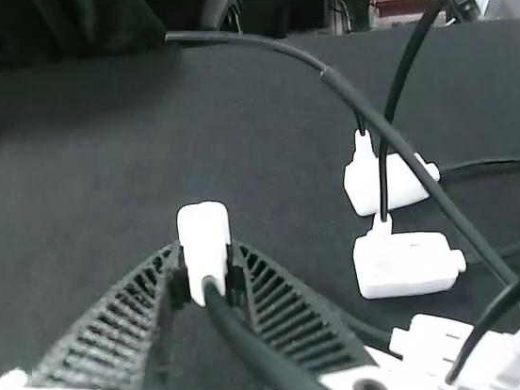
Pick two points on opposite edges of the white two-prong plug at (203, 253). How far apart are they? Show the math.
Real size ~ 1.3 cm
Opposite edges: (184, 256), (227, 251)
Size in the image = sqrt((227 - 184)**2 + (256 - 251)**2) = 43 px
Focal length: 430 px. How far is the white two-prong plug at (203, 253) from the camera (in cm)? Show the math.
Depth = focal length * real size / size in the image = 430 * 1.3 / 43 = 13.0 cm
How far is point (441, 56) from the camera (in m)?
0.349
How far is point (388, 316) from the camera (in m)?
0.229
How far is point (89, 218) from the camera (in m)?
0.311
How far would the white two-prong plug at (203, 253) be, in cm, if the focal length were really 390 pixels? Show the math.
Depth = focal length * real size / size in the image = 390 * 1.3 / 43 = 11.8 cm
